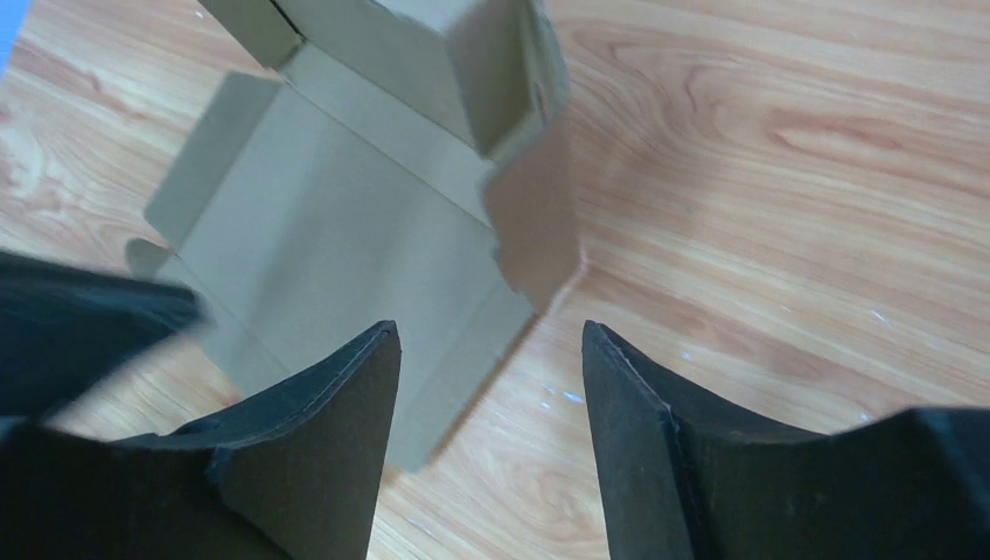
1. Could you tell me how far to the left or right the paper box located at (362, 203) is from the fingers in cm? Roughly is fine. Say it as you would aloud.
Left: seven centimetres.
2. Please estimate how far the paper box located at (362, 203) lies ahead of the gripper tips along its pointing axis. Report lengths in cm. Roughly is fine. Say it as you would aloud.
Thirteen centimetres.
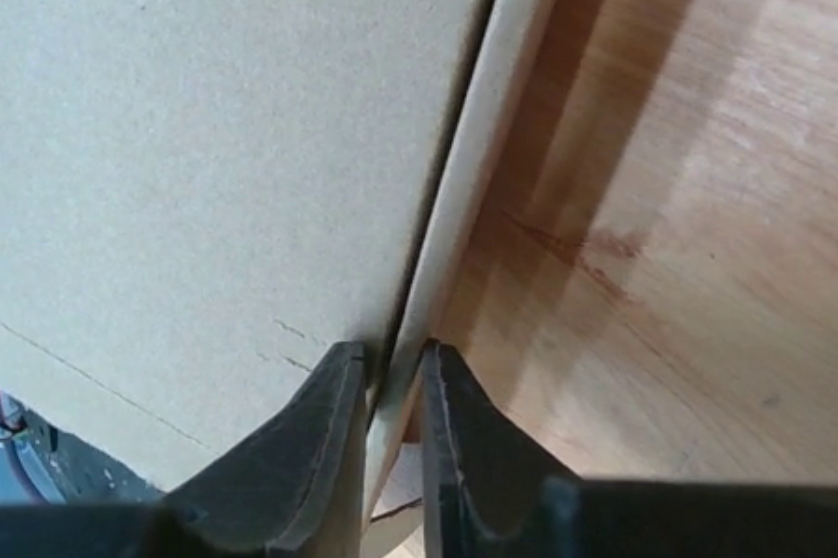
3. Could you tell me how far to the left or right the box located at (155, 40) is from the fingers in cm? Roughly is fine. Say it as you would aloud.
Left: three centimetres.
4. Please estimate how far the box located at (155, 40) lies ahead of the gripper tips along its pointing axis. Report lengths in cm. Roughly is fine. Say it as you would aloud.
Three centimetres.
